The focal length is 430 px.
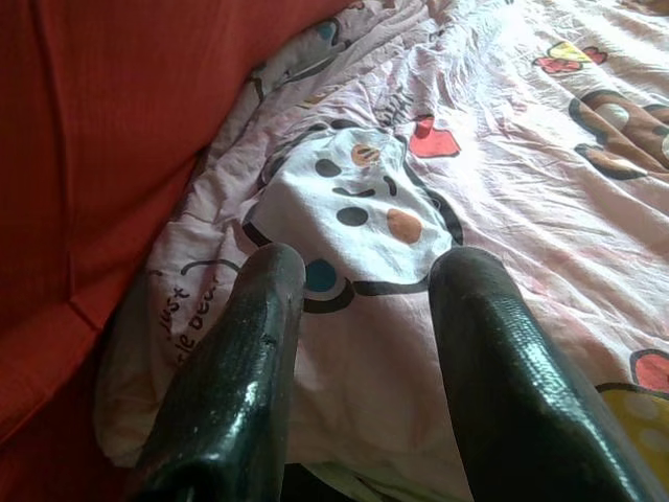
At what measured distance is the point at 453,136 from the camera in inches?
16.69

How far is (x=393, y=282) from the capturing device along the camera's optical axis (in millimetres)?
286

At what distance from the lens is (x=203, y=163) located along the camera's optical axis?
1.490 feet

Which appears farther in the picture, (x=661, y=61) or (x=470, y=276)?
(x=661, y=61)

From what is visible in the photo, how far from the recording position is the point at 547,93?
1.608 feet

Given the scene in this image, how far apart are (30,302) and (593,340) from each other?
1.142ft

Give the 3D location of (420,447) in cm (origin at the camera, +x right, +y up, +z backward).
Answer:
(5.6, -12.5, -26.5)

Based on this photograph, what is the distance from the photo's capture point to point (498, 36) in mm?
562

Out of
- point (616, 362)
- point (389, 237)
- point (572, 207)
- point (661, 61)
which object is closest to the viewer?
point (616, 362)

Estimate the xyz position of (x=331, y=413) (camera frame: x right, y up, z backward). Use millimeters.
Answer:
(-1, -107, -276)

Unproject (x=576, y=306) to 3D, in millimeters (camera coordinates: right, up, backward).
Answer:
(165, -38, -281)

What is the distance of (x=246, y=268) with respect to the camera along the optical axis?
96mm

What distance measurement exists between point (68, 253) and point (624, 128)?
0.524 metres

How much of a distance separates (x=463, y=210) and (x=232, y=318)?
1.015 feet

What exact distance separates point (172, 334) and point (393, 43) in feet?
1.559

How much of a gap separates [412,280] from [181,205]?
0.233 meters

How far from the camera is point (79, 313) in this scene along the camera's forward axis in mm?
312

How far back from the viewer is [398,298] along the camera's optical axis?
0.915 ft

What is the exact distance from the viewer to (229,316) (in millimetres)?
70

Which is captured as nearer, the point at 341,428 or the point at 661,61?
the point at 341,428

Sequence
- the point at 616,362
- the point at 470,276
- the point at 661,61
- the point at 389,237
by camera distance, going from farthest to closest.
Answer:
the point at 661,61 > the point at 389,237 > the point at 616,362 > the point at 470,276

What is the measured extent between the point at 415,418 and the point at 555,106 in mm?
397

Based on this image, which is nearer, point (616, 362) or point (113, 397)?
point (616, 362)
